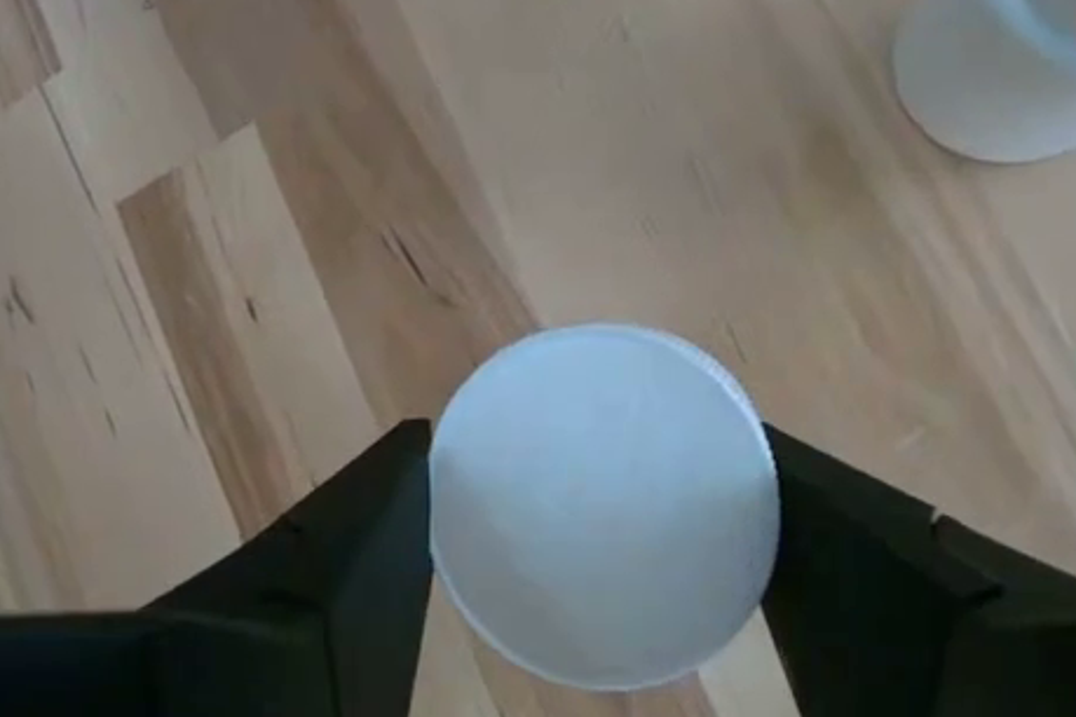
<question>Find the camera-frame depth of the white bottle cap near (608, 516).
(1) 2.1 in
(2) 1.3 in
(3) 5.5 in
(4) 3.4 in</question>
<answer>4</answer>
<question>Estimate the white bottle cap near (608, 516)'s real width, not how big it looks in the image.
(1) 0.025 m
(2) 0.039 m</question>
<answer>2</answer>
